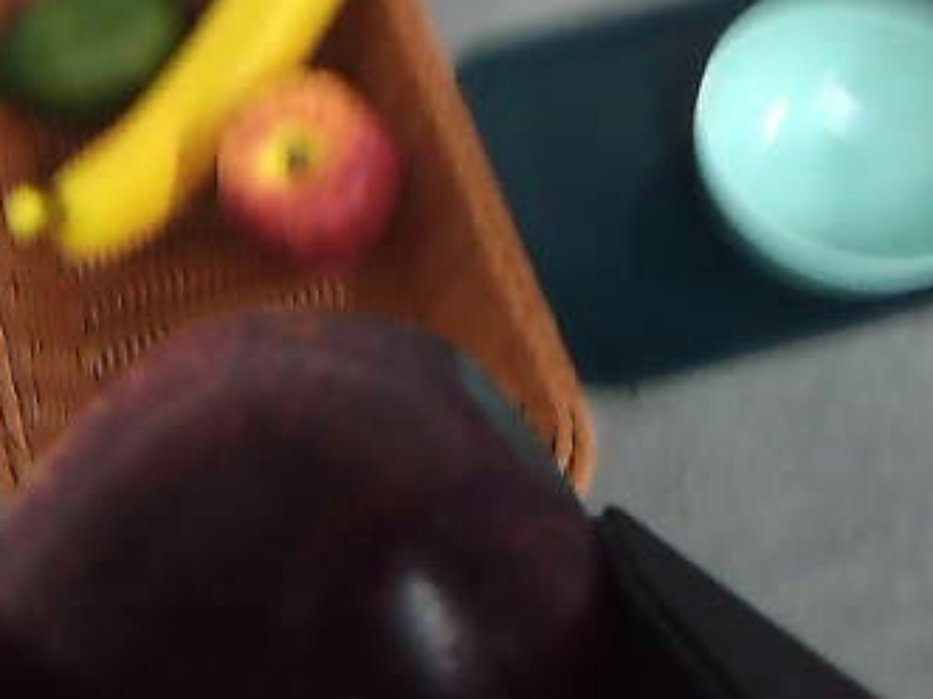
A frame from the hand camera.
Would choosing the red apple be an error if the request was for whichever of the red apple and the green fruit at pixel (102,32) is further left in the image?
Yes

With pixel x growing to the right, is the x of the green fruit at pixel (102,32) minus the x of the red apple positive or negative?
Negative

